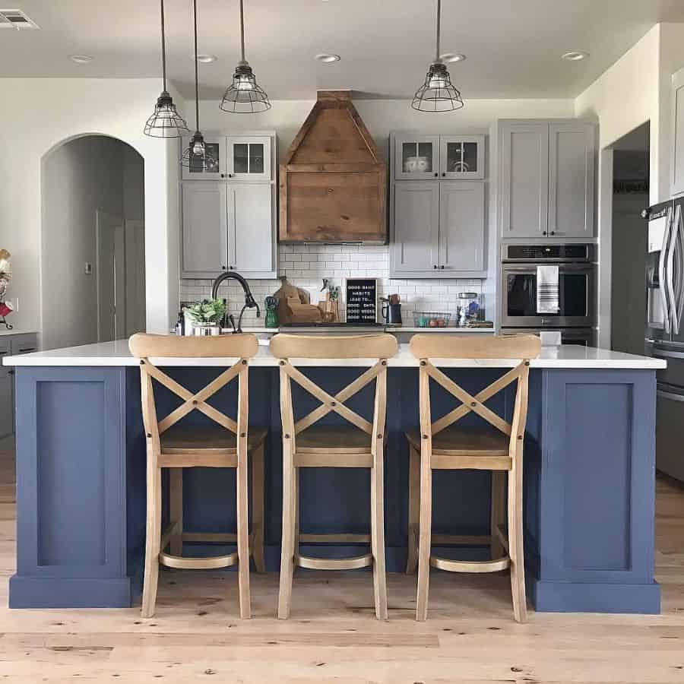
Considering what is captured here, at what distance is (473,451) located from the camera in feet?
8.36

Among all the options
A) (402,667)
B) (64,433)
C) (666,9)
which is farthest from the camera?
(666,9)

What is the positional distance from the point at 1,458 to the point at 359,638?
385cm

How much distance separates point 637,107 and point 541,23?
0.97 m

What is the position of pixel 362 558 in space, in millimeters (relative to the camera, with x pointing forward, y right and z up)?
(2619, 76, -784)

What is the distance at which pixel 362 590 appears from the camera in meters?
2.86

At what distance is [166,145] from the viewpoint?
19.1ft

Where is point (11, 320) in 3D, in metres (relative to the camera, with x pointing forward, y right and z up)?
(5.85, -2.67, 0.18)

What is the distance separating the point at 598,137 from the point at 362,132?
1.90 m

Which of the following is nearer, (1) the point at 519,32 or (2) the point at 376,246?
(1) the point at 519,32

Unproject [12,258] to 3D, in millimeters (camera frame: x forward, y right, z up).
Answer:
(5848, -2667, 680)

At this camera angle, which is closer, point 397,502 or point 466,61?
point 397,502

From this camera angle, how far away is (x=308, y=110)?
6.38 m

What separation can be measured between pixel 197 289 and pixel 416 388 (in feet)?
12.6

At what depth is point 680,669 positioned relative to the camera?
2.24 meters

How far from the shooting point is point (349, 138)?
230 inches

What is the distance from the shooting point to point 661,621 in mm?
2609

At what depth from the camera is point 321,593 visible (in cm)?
284

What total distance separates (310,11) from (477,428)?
2.83 meters

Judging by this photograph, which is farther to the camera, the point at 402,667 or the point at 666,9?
the point at 666,9

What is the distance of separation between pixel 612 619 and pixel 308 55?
4157mm

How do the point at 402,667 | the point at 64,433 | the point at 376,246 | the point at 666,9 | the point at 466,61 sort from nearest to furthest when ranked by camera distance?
the point at 402,667, the point at 64,433, the point at 666,9, the point at 466,61, the point at 376,246

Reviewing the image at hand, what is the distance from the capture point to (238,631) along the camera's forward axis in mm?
2494
